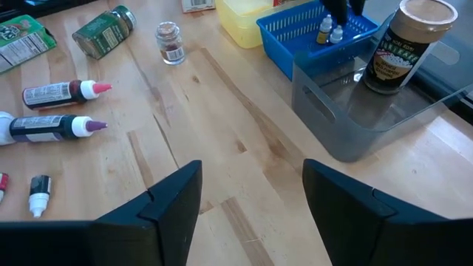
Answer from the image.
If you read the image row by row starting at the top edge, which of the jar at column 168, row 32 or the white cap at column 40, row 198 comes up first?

The jar

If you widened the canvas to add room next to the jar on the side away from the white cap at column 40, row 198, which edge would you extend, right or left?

Right

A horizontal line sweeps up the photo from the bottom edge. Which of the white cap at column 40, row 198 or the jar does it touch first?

The white cap

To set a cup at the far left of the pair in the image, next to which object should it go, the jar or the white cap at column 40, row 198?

The white cap

